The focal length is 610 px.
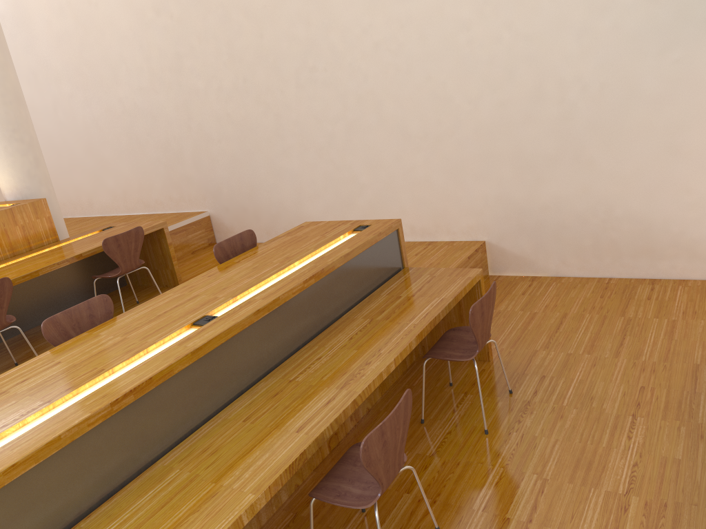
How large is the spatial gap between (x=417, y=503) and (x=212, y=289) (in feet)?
4.75

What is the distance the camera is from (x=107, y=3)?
21.3 feet

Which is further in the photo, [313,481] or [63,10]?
[63,10]

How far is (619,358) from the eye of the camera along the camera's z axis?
3.59m

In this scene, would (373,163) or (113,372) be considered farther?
(373,163)

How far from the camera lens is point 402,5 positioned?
16.0ft

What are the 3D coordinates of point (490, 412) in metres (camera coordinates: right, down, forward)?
(0.74, 0.80, 3.29)

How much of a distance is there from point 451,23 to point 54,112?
208 inches

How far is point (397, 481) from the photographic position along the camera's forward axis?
2.87 metres

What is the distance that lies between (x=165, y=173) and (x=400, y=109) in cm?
310

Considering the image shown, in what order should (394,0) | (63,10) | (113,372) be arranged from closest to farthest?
(113,372), (394,0), (63,10)

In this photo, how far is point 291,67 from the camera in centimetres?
560

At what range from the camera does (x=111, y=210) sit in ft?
25.1

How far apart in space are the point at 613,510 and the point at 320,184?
13.4 ft

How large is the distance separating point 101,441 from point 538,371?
2.47 metres

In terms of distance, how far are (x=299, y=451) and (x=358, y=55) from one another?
391cm

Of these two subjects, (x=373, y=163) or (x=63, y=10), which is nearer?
(x=373, y=163)

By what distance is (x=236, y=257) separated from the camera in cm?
369

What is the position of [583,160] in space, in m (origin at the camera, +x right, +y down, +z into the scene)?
(1.73, -0.78, 4.58)

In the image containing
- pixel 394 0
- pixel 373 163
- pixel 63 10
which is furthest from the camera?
pixel 63 10

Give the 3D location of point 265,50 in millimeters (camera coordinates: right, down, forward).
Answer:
(-810, -1988, 5678)

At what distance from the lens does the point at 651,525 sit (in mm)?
2362

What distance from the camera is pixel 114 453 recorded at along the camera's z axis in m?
2.14
